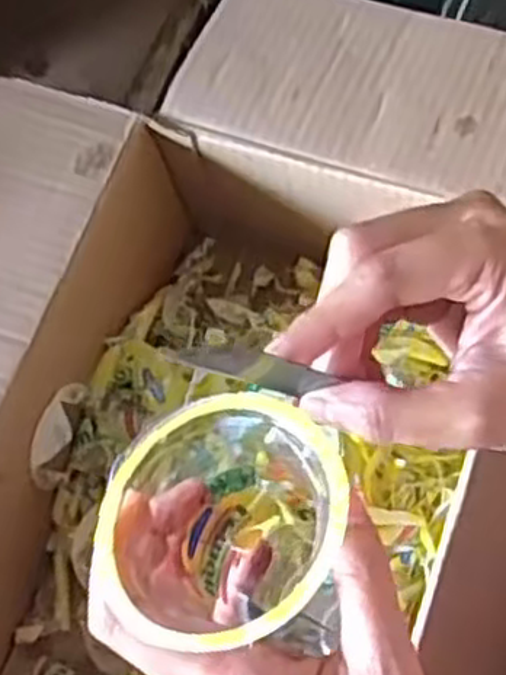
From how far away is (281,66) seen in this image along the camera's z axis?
0.586 meters

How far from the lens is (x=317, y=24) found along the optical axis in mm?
593

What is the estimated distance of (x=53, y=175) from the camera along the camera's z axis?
0.564m

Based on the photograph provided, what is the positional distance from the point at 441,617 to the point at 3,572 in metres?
0.248

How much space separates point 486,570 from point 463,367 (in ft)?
0.839

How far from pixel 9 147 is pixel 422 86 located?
238 millimetres

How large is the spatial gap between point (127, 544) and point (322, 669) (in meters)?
0.066

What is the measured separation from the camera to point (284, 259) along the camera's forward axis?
65.9cm

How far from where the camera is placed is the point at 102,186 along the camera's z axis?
561mm

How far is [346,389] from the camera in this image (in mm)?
276

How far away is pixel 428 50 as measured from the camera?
0.568m

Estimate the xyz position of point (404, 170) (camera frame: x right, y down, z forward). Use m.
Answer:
(0.086, -0.092, 0.537)

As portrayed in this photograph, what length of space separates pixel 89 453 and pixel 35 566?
0.074m

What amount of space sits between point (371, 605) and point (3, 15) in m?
0.666

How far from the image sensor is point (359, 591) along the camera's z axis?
0.256 meters

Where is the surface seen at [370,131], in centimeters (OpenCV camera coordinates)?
(6.7, -11.6, 54.9)

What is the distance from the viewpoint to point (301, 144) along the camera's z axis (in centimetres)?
55.7

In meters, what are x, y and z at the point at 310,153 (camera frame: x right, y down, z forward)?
(0.034, -0.104, 0.554)
